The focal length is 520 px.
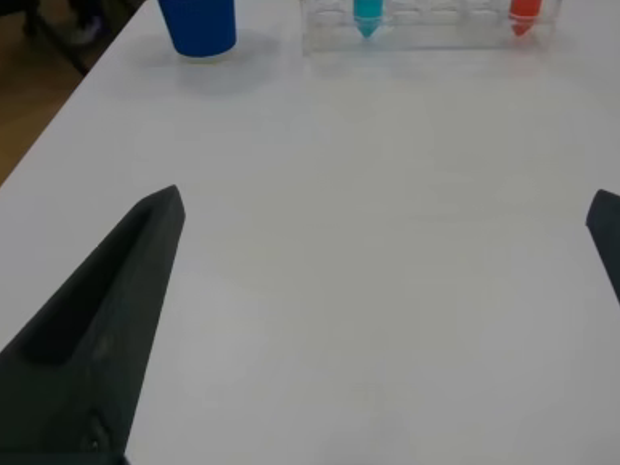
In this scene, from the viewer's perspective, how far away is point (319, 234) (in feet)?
1.034

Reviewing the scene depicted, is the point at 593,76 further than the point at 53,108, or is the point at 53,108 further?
the point at 53,108

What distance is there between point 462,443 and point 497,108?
283 mm

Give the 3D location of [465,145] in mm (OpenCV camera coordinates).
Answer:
(115, -65, 375)

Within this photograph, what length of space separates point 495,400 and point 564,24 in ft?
1.483

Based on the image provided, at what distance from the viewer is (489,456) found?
21.3cm

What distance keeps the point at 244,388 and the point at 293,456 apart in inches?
1.59

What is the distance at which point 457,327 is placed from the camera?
0.261 meters

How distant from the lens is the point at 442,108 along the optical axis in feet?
1.350

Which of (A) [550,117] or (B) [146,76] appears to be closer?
(A) [550,117]

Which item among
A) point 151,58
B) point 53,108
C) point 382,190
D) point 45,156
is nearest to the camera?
point 382,190

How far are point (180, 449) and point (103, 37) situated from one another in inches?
94.62

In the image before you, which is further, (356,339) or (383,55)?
(383,55)

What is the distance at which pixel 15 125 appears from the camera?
179.8cm

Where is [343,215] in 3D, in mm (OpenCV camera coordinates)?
(22, -11, 326)

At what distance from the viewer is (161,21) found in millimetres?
558

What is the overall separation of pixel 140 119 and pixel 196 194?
11.3 cm

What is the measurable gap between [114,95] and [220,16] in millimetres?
115

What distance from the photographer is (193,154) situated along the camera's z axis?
0.383 m

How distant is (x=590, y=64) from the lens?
0.457 m

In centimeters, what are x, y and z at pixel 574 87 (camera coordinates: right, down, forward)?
(22.9, -12.5, 43.0)

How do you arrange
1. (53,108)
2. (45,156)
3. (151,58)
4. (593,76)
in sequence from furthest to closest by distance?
(53,108) → (151,58) → (593,76) → (45,156)

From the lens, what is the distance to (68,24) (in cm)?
237.7
